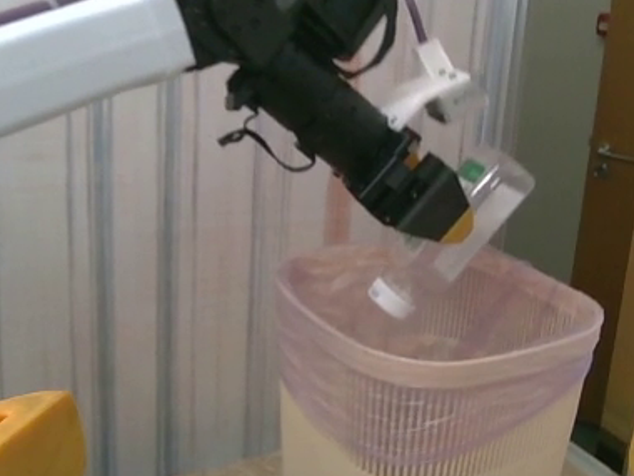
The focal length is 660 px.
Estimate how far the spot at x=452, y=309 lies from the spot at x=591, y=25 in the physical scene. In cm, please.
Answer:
Roughly 202.6 cm.
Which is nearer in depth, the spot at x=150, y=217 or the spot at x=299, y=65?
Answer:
The spot at x=299, y=65.
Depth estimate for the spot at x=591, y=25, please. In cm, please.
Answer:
Roughly 232.7 cm.
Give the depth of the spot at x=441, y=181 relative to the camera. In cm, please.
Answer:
Roughly 46.3 cm.
